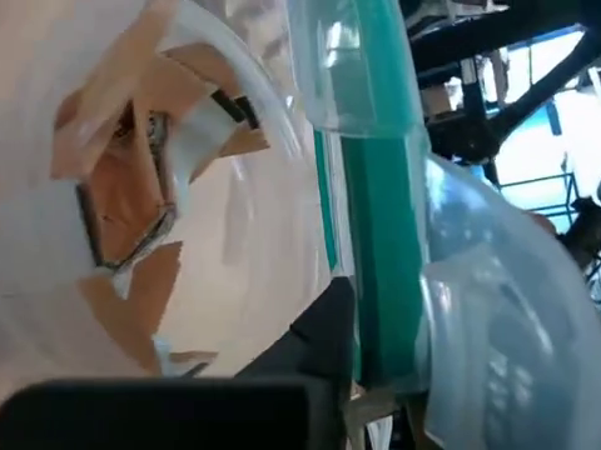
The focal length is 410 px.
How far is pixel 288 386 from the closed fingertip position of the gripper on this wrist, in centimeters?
7.7

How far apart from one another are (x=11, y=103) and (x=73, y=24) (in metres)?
0.05

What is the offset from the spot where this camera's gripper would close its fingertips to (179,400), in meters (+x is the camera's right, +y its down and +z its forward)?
(-0.030, -0.005, -0.073)

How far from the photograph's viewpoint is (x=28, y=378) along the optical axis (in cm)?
14.8

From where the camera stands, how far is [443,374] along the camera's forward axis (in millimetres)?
65

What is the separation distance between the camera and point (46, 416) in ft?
0.12

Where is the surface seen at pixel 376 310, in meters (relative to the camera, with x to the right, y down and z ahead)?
(0.015, 0.016, 0.077)

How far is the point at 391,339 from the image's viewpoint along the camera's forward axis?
0.248 feet

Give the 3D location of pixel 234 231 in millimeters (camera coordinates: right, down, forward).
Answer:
(-41, 4, 260)

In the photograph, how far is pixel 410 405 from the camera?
8.0 centimetres

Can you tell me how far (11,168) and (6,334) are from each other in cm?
5.6

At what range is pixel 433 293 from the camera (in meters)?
0.07

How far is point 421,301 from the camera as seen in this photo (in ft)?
0.25

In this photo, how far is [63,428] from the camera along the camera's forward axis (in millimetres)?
37

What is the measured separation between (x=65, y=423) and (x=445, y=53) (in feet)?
1.87

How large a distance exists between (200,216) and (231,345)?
7.9cm

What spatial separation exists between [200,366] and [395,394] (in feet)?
0.56

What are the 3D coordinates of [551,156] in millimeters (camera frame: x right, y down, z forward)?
(1984, -541, 3022)

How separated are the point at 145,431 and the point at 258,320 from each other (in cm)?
24.1

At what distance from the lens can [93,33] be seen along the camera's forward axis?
181 mm
